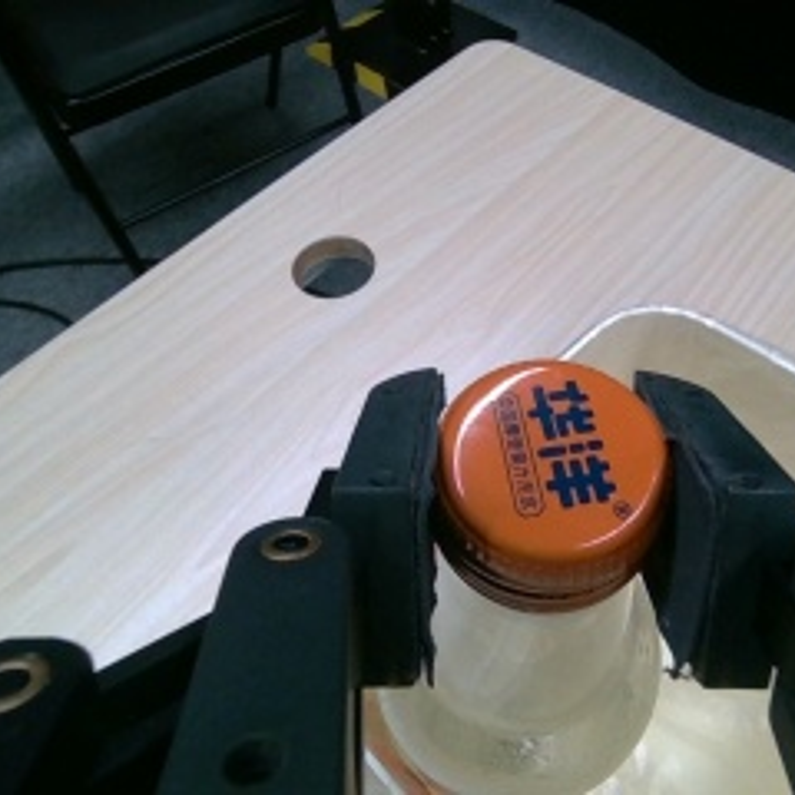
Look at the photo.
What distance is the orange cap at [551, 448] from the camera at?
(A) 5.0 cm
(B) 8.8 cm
(B)
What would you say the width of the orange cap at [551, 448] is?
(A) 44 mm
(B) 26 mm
(B)
